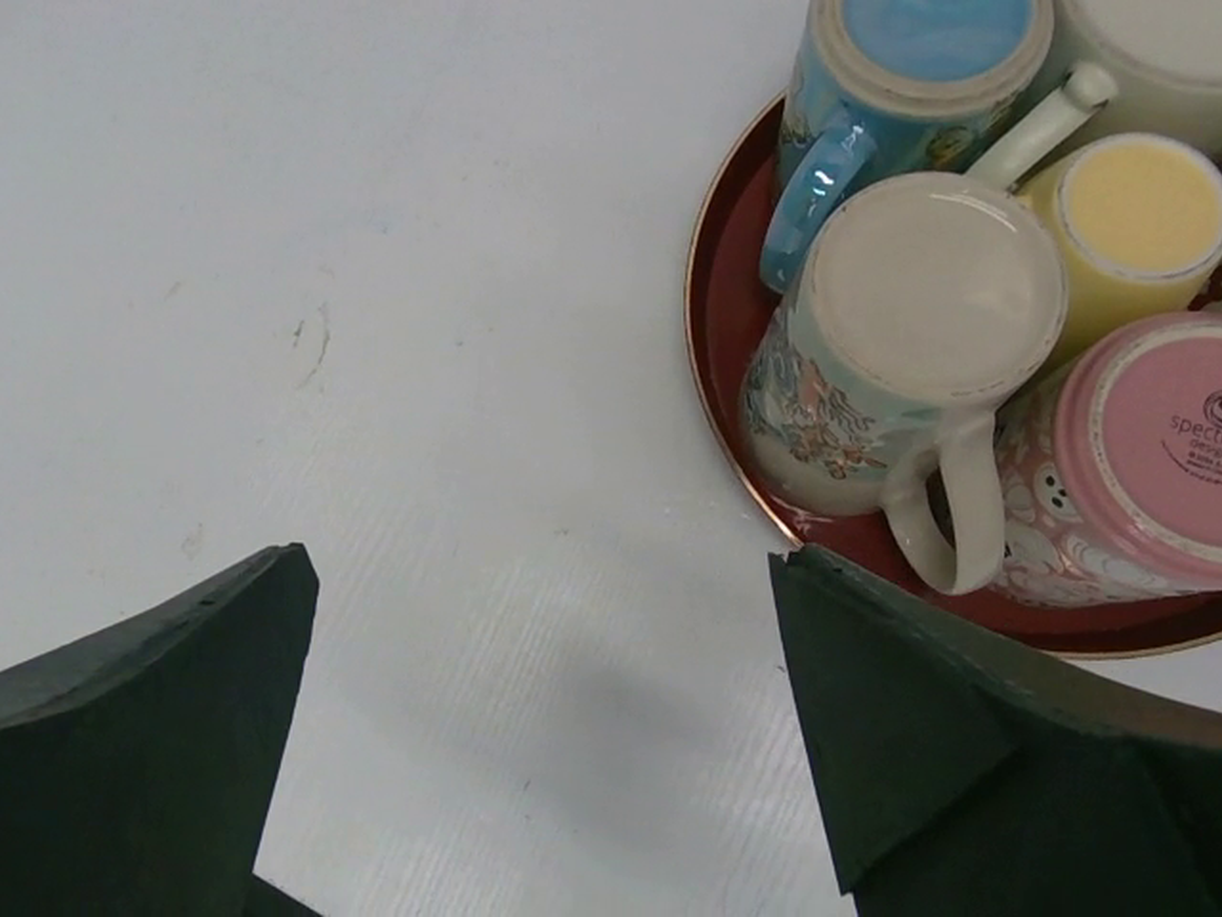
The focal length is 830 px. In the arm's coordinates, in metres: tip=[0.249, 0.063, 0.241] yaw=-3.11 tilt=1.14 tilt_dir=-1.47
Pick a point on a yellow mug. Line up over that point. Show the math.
Yellow mug: at (1127, 199)
Where the gripper would land: (616, 634)
Offset right in the image ≈ 0.181 m
Offset up in the image ≈ 0.136 m
Image right, in the arm's axes = (cos(yaw), sin(yaw)) = (cos(-3.11), sin(-3.11)) = (-1.000, -0.032)
Image up, in the arm's axes = (-sin(yaw), cos(yaw)) = (0.032, -1.000)
Move = offset right * image right + offset up * image up = 0.181 * (-1.000, -0.032) + 0.136 * (0.032, -1.000) = (-0.177, -0.142) m
Goal = tip + move = (0.249, 0.063) + (-0.177, -0.142) = (0.072, -0.079) m
Length of the move = sqrt((-0.177)^2 + (-0.142)^2) = 0.227 m
Lined up before moving (within 0.02 m)? 0.227 >= 0.02, so no
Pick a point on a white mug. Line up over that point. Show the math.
White mug: at (1179, 67)
Where the gripper would land: (616, 634)
Offset right in the image ≈ 0.202 m
Offset up in the image ≈ 0.181 m
Image right, in the arm's axes = (cos(yaw), sin(yaw)) = (cos(-3.11), sin(-3.11)) = (-1.000, -0.032)
Image up, in the arm's axes = (-sin(yaw), cos(yaw)) = (0.032, -1.000)
Move = offset right * image right + offset up * image up = 0.202 * (-1.000, -0.032) + 0.181 * (0.032, -1.000) = (-0.196, -0.187) m
Goal = tip + move = (0.249, 0.063) + (-0.196, -0.187) = (0.053, -0.124) m
Length of the move = sqrt((-0.196)^2 + (-0.187)^2) = 0.271 m
Lined up before moving (within 0.02 m)? 0.271 >= 0.02, so no
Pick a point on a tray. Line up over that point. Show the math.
Tray: at (1138, 629)
Where the gripper would land: (616, 634)
Offset right in the image ≈ 0.212 m
Offset up in the image ≈ -0.001 m
Image right, in the arm's axes = (cos(yaw), sin(yaw)) = (cos(-3.11), sin(-3.11)) = (-1.000, -0.032)
Image up, in the arm's axes = (-sin(yaw), cos(yaw)) = (0.032, -1.000)
Move = offset right * image right + offset up * image up = 0.212 * (-1.000, -0.032) + (-0.001) * (0.032, -1.000) = (-0.212, -0.006) m
Goal = tip + move = (0.249, 0.063) + (-0.212, -0.006) = (0.037, 0.057) m
Length of the move = sqrt((-0.212)^2 + (-0.006)^2) = 0.212 m
Lined up before moving (within 0.02 m)? 0.212 >= 0.02, so no
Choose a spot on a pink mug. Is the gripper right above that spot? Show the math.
Pink mug: at (1179, 444)
Where the gripper would land: (616, 634)
Offset right in the image ≈ 0.177 m
Offset up in the image ≈ 0.048 m
Image right, in the arm's axes = (cos(yaw), sin(yaw)) = (cos(-3.11), sin(-3.11)) = (-1.000, -0.032)
Image up, in the arm's axes = (-sin(yaw), cos(yaw)) = (0.032, -1.000)
Move = offset right * image right + offset up * image up = 0.177 * (-1.000, -0.032) + 0.048 * (0.032, -1.000) = (-0.175, -0.054) m
Goal = tip + move = (0.249, 0.063) + (-0.175, -0.054) = (0.074, 0.009) m
Length of the move = sqrt((-0.175)^2 + (-0.054)^2) = 0.183 m
Lined up (within 0.02 m)? 0.183 >= 0.02, so no
